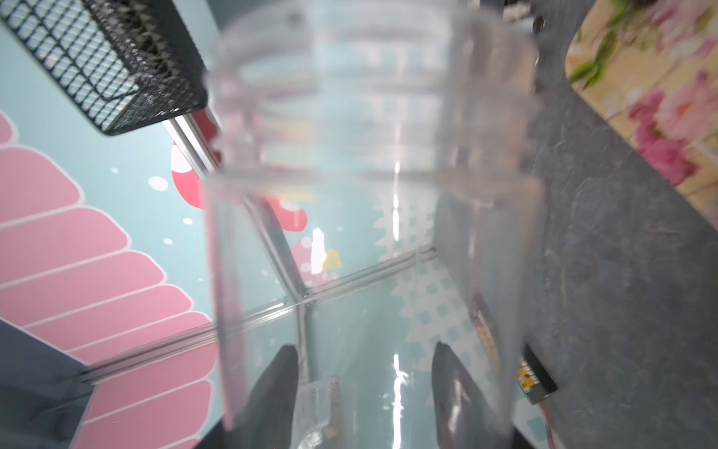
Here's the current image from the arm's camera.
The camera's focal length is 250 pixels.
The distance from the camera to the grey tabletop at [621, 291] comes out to twenty-three centimetres.
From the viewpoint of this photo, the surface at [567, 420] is thirty-five centimetres away.
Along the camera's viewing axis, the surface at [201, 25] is thirty-three centimetres out.
